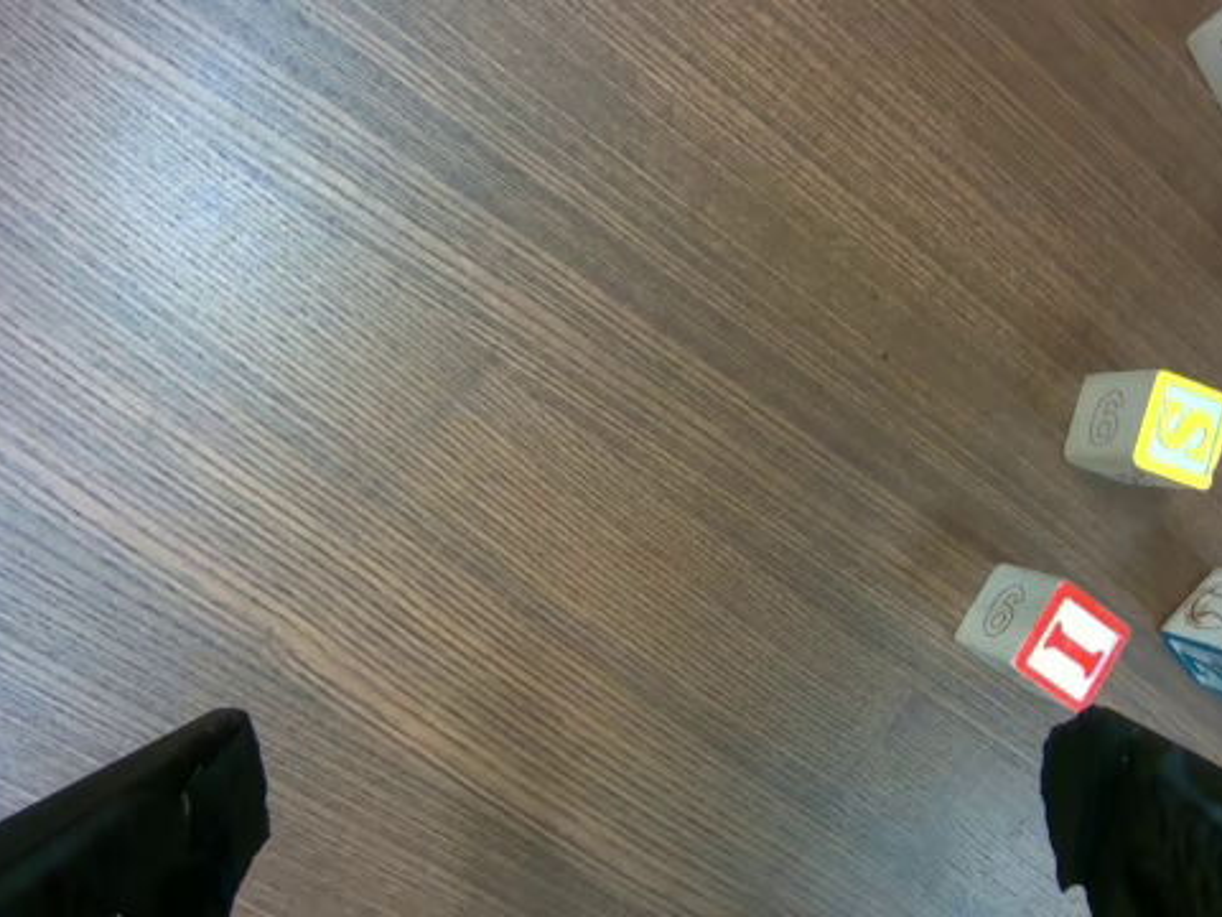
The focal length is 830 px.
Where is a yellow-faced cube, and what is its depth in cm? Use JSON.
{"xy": [1151, 424], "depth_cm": 24.0}
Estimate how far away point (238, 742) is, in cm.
9.0
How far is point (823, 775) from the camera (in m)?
0.254
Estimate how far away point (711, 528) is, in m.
0.243
